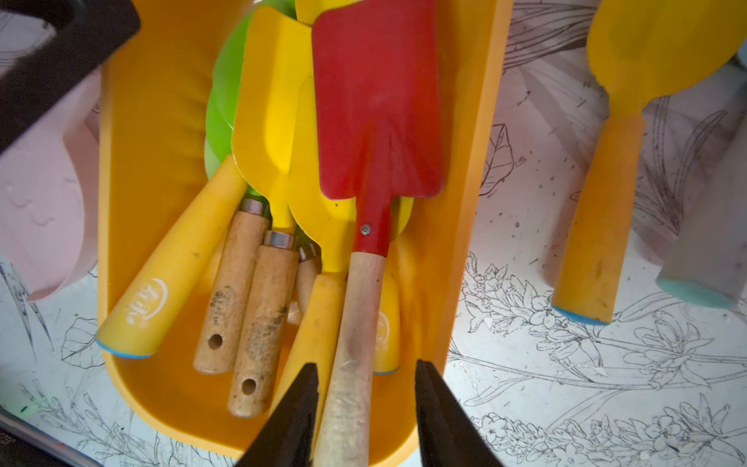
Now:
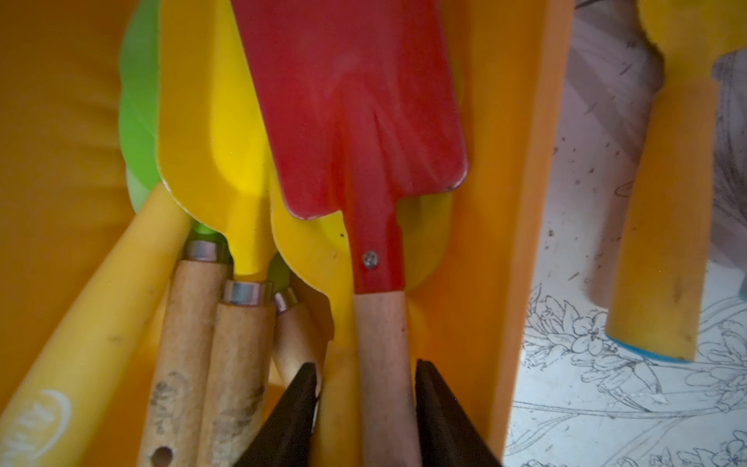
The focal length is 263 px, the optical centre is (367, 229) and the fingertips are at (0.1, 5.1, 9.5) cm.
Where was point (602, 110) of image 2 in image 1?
[562, 132]
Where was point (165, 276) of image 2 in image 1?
[228, 220]
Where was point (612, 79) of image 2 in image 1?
[571, 110]
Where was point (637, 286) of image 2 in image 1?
[572, 265]
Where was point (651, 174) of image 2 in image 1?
[592, 183]
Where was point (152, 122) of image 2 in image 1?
[231, 116]
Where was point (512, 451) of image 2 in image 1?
[476, 403]
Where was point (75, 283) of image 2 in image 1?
[166, 218]
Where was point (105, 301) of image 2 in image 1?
[192, 228]
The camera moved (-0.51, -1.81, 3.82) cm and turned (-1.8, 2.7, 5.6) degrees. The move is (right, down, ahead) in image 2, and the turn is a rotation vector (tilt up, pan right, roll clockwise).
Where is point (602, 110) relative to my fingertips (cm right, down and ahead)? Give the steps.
In image 1: (562, 132)
Lens distortion: small
With the camera's turn undone = (562, 132) rotated by (1.8, -2.7, -5.6) degrees = (535, 108)
Parallax in x = 535 - 602 = -67 px
Pixels from centre = 535 - 367 = 168 px
Depth = (focal length * move right - pixels from centre * move ahead) / parallax = (263 * (-0.51) - 168 * 3.82) / (-67) = (-134.13 - 641.76) / (-67) = -775.89 / (-67) = 11.6 cm
Right of the camera: about 10.4 cm
Down from the camera: about -4.9 cm
From the fingertips = (right, down, depth) - fingertips = (10.4, -4.9, 11.6) - (0.1, 5.1, 9.5) = (10.3, -10.0, 2.1) cm
If I closed now, would that point be between the fingertips? no
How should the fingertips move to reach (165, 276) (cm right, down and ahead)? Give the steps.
In image 1: (228, 220)
Lens distortion: small
With the camera's turn undone = (228, 220) rotated by (1.8, -2.7, -5.6) degrees = (211, 226)
Parallax in y = 226 - 276 = -50 px
Pixels from centre = 226 - 229 = -3 px
Depth = (focal length * move down - pixels from centre * move ahead) / parallax = (263 * (-1.81) - (-3) * 3.82) / (-50) = (-476.03 - (-11.46)) / (-50) = -464.57 / (-50) = 9.3 cm
Right of the camera = (x - centre x) * depth / focal length = (165 - 367) * 9.3 / 263 = -7.1 cm
Down from the camera = (y - centre y) * depth / focal length = (276 - 229) * 9.3 / 263 = 1.7 cm
From the fingertips = (right, down, depth) - fingertips = (-7.1, 1.7, 9.3) - (0.1, 5.1, 9.5) = (-7.2, -3.4, -0.2) cm
If I closed now, would that point be between the fingertips? no
